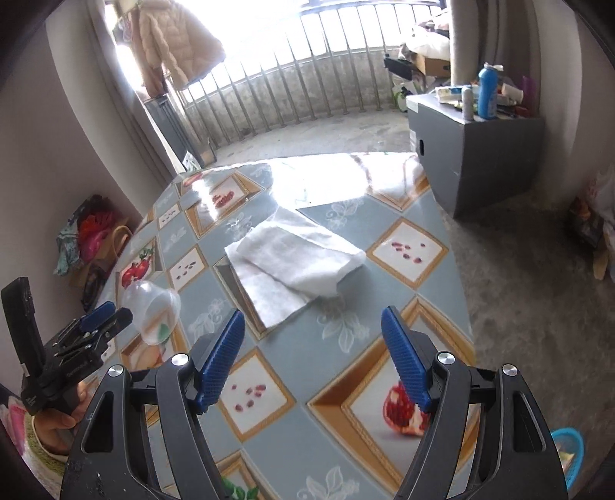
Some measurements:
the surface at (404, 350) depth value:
8.5 cm
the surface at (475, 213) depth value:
78.9 cm
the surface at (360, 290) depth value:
21.1 cm
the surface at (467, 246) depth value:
71.5 cm
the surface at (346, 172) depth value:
33.1 cm
